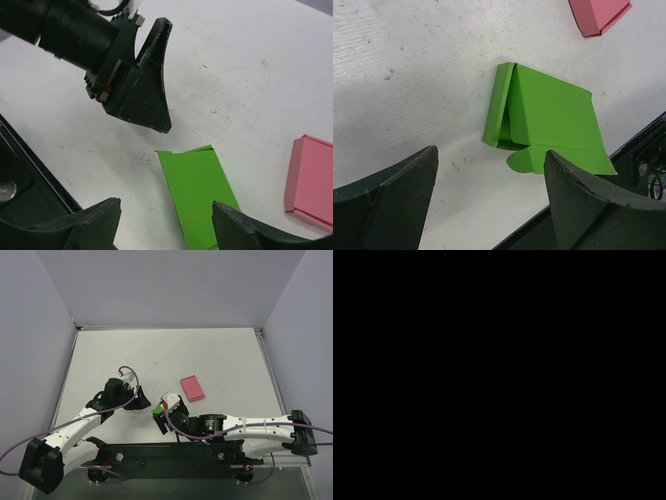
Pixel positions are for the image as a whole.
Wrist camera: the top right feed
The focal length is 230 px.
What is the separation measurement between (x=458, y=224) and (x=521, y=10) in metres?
0.231

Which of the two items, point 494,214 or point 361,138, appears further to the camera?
point 494,214

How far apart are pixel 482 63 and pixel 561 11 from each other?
0.124 metres

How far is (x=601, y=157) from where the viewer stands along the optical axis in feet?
0.790

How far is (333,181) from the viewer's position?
169 millimetres

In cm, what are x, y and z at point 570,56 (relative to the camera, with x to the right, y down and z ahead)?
(8.9, -8.5, 29.3)

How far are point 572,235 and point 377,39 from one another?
0.181 meters

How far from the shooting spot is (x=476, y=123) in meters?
0.231

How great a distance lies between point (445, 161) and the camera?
218 mm

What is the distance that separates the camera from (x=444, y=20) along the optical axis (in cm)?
19.8

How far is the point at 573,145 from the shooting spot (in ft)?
0.721

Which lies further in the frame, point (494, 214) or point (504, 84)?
point (494, 214)

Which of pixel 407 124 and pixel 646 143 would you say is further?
pixel 646 143

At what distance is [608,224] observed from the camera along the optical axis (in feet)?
0.201

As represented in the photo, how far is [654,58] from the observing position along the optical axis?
41.7 centimetres

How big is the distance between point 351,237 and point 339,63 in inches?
5.60

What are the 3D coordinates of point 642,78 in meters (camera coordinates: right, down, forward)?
(0.249, -0.081, 0.403)
